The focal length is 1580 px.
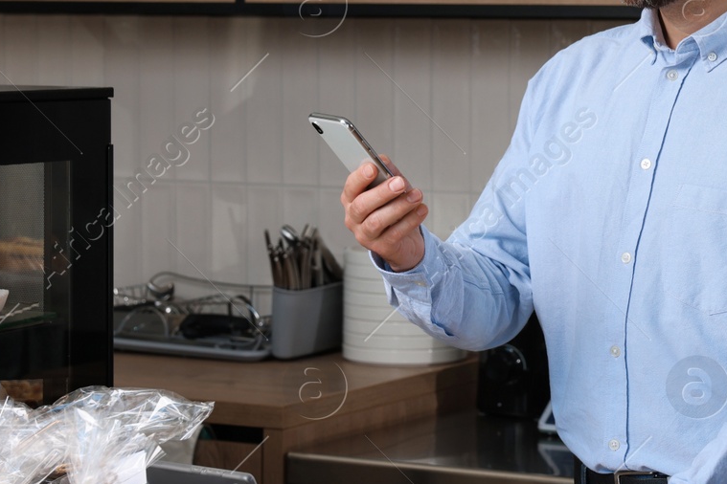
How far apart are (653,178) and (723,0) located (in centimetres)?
21

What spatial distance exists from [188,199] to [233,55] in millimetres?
335

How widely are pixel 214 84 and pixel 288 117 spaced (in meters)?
0.19

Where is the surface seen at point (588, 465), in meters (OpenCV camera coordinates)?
(0.25, 0.25, 1.77)

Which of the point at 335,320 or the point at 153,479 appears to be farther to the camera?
the point at 335,320

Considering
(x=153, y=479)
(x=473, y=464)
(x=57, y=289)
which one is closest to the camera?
(x=153, y=479)

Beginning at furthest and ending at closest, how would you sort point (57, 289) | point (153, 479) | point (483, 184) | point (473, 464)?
point (483, 184) → point (473, 464) → point (57, 289) → point (153, 479)

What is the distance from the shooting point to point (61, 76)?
3.62m

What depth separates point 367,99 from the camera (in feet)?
10.8

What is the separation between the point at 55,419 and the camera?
1430 millimetres

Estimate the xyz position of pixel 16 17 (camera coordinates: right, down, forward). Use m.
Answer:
(-0.79, -0.51, 3.66)

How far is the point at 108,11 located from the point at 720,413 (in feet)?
6.28

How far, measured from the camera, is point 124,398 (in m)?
1.46

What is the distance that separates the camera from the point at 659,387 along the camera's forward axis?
1.70 meters

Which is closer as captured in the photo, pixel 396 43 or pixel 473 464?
pixel 473 464

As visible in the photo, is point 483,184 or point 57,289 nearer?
point 57,289

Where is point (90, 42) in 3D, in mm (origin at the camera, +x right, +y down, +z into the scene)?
(-606, -446, 3574)

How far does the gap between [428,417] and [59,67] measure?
1.25m

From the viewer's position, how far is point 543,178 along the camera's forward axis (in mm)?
1818

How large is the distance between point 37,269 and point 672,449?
0.74 meters

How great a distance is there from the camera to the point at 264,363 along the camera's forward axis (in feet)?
10.2

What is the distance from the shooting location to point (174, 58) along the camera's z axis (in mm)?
3487

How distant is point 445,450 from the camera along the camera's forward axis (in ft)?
8.96
